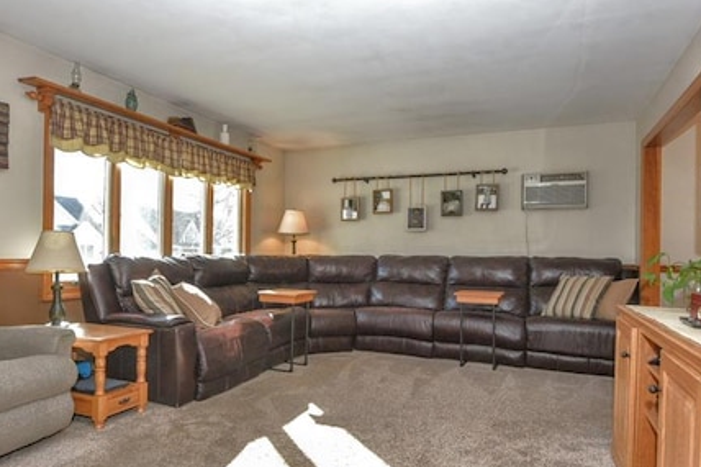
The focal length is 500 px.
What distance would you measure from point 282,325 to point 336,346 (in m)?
0.83

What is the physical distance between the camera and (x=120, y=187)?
398 centimetres

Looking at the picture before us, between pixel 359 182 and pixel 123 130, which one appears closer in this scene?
pixel 123 130

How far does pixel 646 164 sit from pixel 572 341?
1781mm

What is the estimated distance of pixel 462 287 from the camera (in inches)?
199

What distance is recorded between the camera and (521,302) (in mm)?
4712

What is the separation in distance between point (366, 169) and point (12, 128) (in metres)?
3.81

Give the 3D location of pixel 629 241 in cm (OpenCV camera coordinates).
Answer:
(274, 10, 512)

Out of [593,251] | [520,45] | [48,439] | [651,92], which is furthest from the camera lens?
[593,251]

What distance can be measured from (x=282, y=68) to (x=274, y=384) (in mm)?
2259

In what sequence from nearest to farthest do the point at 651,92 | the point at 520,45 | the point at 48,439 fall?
the point at 48,439 → the point at 520,45 → the point at 651,92

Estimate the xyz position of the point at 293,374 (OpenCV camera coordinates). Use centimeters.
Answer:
(-44, 110, 380)

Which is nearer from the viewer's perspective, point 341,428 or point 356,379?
point 341,428

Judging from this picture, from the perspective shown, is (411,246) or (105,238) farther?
(411,246)

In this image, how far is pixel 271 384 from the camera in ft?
11.5

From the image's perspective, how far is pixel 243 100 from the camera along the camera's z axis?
4.48 meters

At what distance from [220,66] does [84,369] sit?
224cm

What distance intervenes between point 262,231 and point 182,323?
3.07 metres

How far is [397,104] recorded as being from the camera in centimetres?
459

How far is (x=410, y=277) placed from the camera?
5293 millimetres

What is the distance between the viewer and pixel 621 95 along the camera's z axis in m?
4.38

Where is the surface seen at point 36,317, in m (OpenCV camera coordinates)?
(-2.10, 0.56, 3.23)

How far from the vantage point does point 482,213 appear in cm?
566
